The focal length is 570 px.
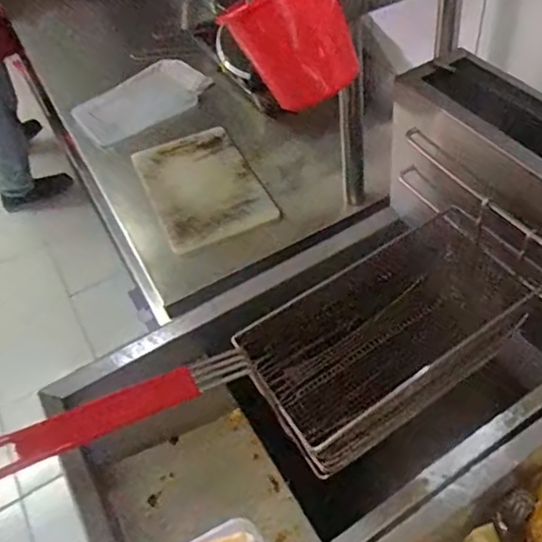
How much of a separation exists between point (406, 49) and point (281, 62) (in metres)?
0.50

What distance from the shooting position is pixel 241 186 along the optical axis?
1046mm

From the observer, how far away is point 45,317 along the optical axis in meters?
2.02

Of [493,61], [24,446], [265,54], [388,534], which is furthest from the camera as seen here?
[493,61]

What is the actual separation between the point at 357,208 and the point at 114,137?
0.52 m

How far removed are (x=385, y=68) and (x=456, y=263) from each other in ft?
1.82

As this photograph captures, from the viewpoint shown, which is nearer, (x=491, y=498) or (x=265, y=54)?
(x=265, y=54)

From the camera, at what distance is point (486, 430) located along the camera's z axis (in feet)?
2.32

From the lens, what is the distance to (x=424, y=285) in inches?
30.19

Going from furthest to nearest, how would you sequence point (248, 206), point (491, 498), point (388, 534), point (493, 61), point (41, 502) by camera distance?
1. point (41, 502)
2. point (248, 206)
3. point (493, 61)
4. point (491, 498)
5. point (388, 534)

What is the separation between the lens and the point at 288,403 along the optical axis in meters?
0.74

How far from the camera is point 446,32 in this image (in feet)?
2.80

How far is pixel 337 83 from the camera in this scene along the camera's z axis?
76.3cm

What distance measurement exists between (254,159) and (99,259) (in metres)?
1.18

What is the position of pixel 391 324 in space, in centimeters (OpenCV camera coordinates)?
(16.3, 7.2, 77.0)

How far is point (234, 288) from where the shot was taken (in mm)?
890

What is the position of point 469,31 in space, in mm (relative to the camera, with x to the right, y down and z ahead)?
(326, -394, 896)

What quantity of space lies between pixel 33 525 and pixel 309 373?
3.874 feet

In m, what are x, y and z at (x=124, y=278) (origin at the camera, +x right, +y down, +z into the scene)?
(-0.521, 0.022, 2.119)

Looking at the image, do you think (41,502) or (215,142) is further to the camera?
(41,502)

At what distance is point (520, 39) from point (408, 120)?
0.24m

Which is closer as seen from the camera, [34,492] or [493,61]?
[493,61]

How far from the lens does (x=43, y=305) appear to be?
2.04 m
